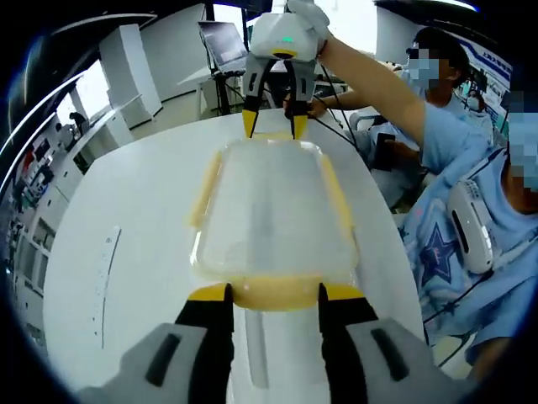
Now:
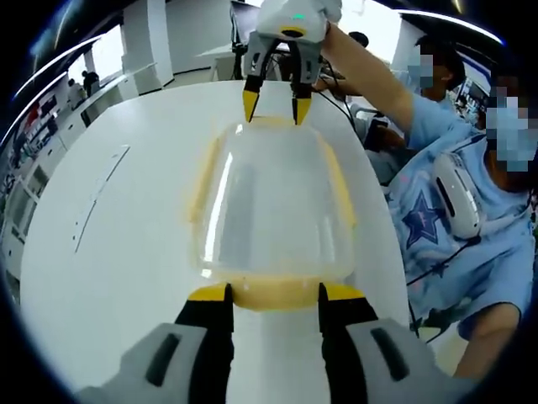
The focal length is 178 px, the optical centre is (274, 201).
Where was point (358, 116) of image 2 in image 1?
[359, 128]
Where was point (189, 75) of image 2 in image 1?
[177, 100]
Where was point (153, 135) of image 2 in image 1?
[143, 214]
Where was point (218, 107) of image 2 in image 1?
[207, 165]
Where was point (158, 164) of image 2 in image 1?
[157, 261]
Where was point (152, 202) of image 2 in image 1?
[166, 311]
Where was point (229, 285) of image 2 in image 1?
on the gripper
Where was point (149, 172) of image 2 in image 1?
[150, 271]
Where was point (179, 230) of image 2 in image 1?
hidden
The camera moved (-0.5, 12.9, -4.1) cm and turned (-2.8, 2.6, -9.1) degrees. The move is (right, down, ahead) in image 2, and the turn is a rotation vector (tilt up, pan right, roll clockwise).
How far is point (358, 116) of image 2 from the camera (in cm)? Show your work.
Match in image 1: (359, 128)
Lens distortion: too large to triangulate
Depth by eye ≈ 86.2 cm
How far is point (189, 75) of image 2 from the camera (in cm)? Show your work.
Match in image 1: (177, 100)
Lens distortion: too large to triangulate
Depth by eye ≈ 315.0 cm
